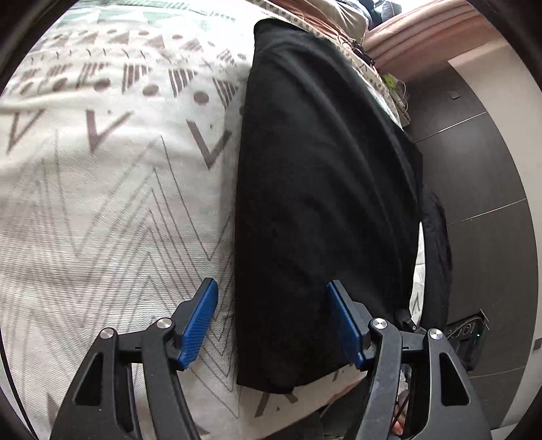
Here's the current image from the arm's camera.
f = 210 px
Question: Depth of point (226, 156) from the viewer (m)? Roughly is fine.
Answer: 0.14 meters.

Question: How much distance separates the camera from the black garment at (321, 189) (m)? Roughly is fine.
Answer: Around 0.12 meters.

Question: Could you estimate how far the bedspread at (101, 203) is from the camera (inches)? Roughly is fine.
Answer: I'd estimate 3 inches.

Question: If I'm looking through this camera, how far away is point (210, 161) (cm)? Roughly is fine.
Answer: 13 centimeters from the camera.

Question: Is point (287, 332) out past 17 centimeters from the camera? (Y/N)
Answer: N

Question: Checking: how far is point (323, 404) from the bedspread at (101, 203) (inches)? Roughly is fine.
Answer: 10 inches or so.

